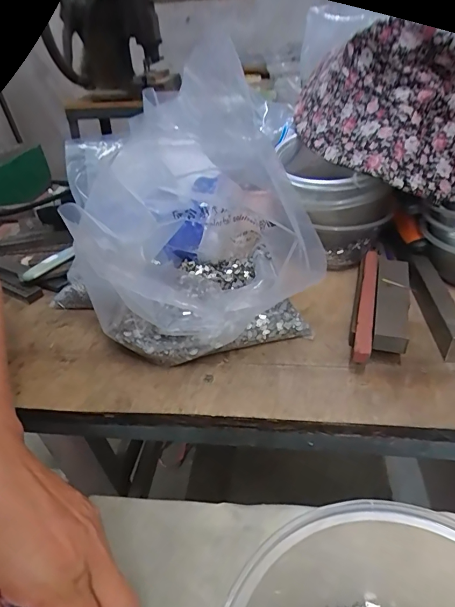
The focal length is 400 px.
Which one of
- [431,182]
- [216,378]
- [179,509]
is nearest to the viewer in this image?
[179,509]

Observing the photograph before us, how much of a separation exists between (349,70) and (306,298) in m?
0.208

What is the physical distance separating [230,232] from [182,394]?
0.162 meters

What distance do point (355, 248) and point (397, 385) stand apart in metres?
0.153

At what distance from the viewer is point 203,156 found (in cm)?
37.7

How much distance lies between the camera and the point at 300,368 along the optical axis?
1.028 feet

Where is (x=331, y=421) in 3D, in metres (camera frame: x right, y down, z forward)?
(0.070, 0.080, 0.273)

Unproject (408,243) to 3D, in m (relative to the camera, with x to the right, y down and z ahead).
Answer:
(0.177, -0.059, 0.394)

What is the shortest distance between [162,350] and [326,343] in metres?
0.133

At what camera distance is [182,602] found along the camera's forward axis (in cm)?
21.6

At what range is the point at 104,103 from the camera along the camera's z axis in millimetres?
1460

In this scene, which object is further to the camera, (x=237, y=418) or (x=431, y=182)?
(x=431, y=182)

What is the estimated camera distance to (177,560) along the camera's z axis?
233 mm

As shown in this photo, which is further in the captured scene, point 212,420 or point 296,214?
point 296,214

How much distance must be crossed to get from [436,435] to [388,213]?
0.198m

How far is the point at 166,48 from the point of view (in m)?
2.021

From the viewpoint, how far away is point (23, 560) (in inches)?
6.67

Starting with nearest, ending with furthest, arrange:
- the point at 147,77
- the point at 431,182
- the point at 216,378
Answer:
the point at 216,378
the point at 431,182
the point at 147,77

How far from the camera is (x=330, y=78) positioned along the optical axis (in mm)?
386

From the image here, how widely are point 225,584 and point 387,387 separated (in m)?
0.166

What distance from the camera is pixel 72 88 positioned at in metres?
2.413

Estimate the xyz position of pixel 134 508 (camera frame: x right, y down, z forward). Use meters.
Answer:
(-0.061, 0.135, 0.265)

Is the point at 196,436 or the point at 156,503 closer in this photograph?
the point at 156,503
